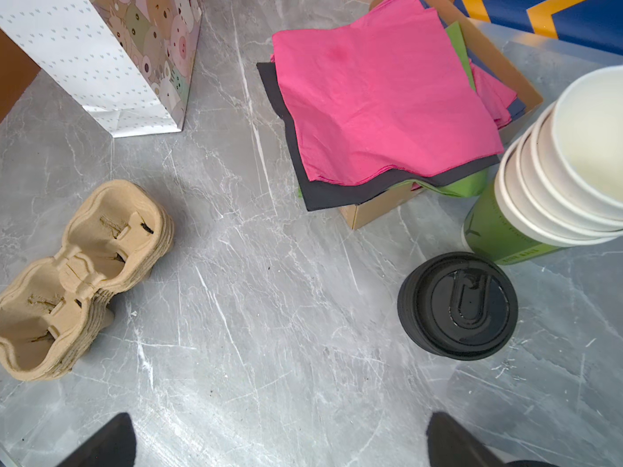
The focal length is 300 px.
Under 600mm from my fingertips to the tan pulp cup carrier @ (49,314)?

Yes.

